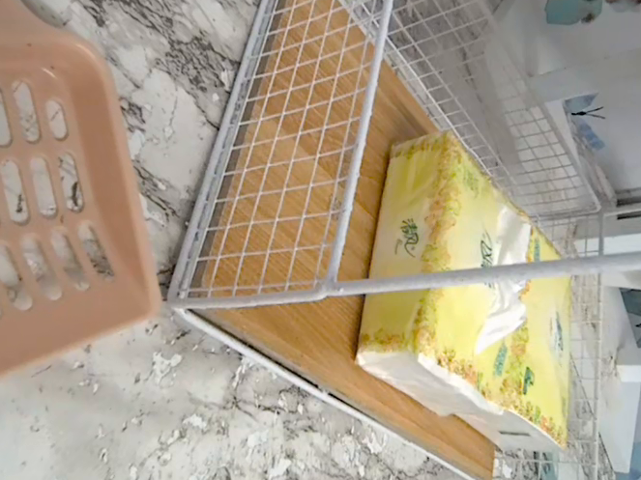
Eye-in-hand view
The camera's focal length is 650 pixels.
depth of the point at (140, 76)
25.9 centimeters
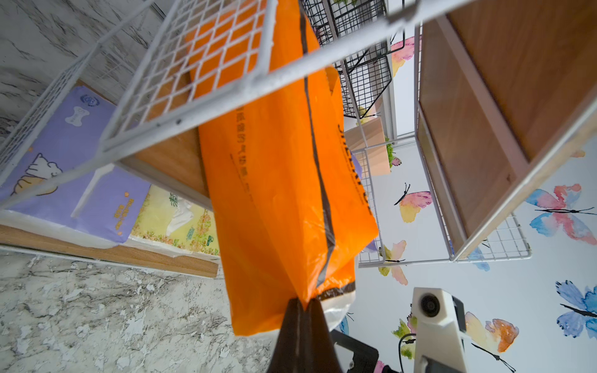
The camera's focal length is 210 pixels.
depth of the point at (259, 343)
50.5 centimeters
